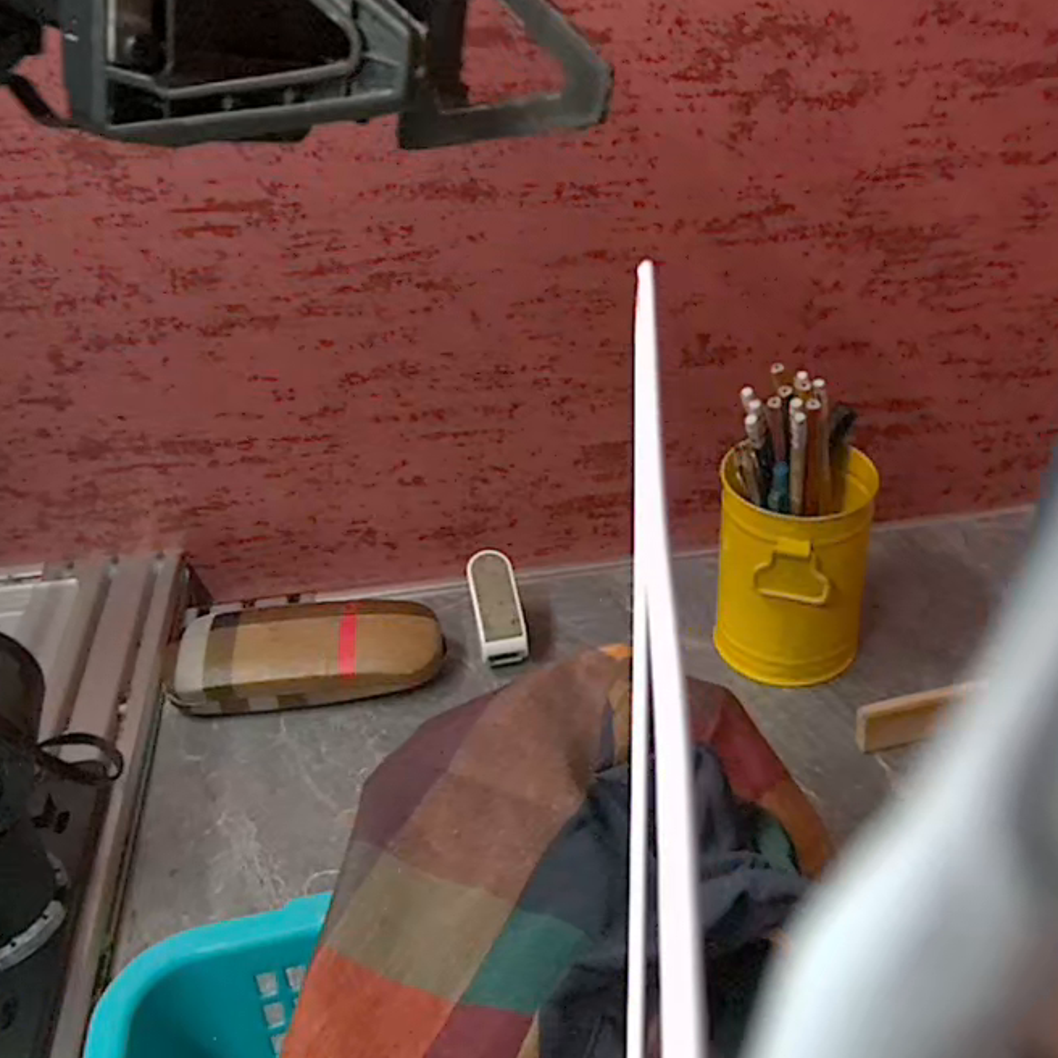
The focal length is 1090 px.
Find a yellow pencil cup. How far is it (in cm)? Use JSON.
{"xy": [794, 562], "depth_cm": 60.8}
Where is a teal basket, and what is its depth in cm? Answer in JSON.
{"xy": [192, 1018], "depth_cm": 39.3}
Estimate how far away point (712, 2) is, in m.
0.649
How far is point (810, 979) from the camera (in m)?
0.071
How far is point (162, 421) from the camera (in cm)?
71.3
